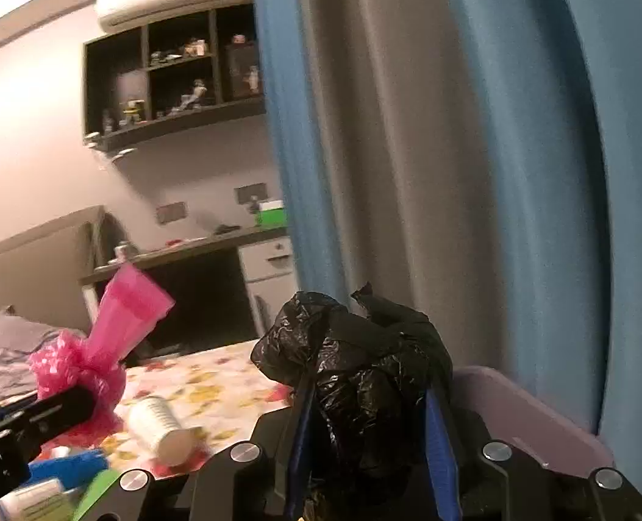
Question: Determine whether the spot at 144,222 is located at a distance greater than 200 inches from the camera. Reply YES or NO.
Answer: NO

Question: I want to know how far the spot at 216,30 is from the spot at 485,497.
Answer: About 2110 millimeters apart.

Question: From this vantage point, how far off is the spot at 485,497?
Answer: The depth is 60 millimeters.

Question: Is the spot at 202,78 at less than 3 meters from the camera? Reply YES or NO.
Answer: YES

